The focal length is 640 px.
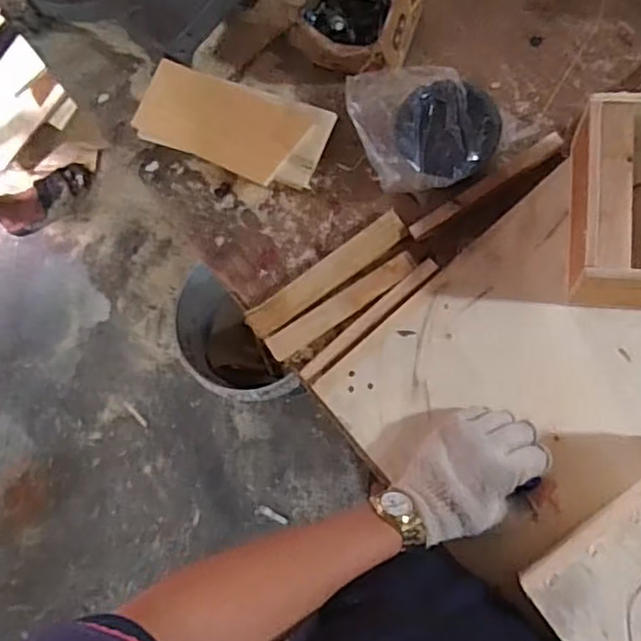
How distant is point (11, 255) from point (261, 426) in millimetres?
796

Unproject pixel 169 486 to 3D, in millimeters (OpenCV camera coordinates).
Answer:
(-343, 377, 1470)

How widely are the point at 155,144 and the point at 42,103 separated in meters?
0.985

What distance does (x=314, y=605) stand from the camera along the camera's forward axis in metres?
0.473

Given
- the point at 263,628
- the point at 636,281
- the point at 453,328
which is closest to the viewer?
the point at 263,628

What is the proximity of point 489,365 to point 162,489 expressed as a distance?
3.459 ft

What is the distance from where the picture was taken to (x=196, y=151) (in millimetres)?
758

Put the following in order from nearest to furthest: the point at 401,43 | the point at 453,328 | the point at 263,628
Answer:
the point at 263,628, the point at 453,328, the point at 401,43

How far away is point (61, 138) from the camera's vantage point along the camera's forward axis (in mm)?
1608

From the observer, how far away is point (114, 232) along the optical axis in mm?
1606

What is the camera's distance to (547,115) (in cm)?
69.3

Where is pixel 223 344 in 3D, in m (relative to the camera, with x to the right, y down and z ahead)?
(-0.201, 0.051, 1.343)

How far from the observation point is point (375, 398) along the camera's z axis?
642mm

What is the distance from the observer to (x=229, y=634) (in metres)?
0.422

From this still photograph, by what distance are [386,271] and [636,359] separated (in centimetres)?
25.6

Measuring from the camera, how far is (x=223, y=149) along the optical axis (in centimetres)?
74.8

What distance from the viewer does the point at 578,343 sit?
2.002 ft

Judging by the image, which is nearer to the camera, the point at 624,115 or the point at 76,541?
the point at 624,115

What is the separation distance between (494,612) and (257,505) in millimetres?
982

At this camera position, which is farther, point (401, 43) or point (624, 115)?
point (401, 43)

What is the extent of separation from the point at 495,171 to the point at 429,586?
41.1 cm

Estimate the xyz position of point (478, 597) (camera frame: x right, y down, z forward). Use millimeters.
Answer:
(126, 221, 516)

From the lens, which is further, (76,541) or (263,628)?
(76,541)
